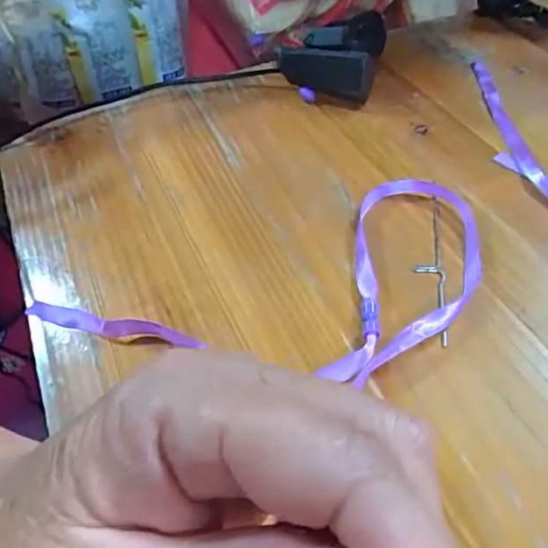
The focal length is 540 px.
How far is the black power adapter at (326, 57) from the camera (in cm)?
40.3
